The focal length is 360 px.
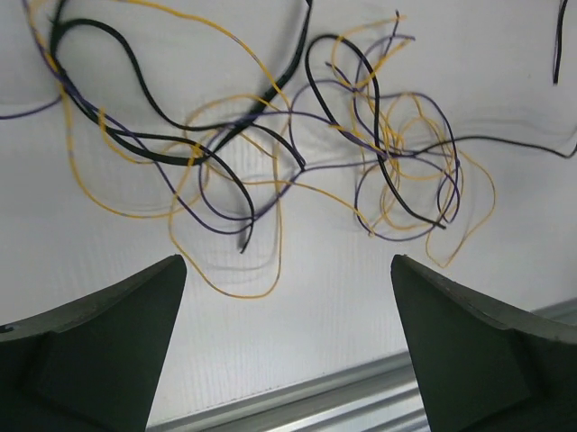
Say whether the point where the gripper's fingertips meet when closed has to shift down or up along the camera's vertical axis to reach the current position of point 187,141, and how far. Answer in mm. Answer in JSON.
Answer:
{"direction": "up", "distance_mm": 68}

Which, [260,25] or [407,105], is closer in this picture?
[260,25]

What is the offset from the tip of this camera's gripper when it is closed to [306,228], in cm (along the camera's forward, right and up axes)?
(12.4, 1.4, 1.2)

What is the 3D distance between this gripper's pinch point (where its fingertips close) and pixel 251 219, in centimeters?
10.9

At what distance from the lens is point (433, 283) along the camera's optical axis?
0.354 feet

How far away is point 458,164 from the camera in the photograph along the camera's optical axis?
1.050 ft

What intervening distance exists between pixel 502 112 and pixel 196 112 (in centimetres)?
28.1

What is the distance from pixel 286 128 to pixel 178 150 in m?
0.075

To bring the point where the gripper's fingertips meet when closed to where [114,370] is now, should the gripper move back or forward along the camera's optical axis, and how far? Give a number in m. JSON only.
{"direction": "back", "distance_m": 0.059}

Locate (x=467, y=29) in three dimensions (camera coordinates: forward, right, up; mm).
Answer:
(293, 148, 161)

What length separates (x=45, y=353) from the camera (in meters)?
0.066

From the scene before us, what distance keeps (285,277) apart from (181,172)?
11.1 centimetres

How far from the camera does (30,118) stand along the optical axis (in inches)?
7.59

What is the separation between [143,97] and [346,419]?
325 millimetres

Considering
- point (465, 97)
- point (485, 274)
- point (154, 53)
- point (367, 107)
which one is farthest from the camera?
point (485, 274)

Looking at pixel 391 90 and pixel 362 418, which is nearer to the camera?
pixel 391 90

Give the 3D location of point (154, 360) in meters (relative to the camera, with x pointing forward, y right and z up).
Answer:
(0.117, -0.045, -0.046)

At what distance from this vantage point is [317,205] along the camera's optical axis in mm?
273

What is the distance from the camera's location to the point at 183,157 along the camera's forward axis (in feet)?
0.745

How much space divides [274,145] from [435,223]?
0.565 ft

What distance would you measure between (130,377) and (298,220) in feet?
0.603

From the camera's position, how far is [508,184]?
0.352 meters

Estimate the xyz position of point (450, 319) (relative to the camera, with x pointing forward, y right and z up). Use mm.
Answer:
(95, 43, -26)

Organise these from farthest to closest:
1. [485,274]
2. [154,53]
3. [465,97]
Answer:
[485,274] > [465,97] > [154,53]

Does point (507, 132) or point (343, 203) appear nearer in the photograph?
point (343, 203)

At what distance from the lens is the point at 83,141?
0.205 meters

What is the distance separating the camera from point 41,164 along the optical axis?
7.86 inches
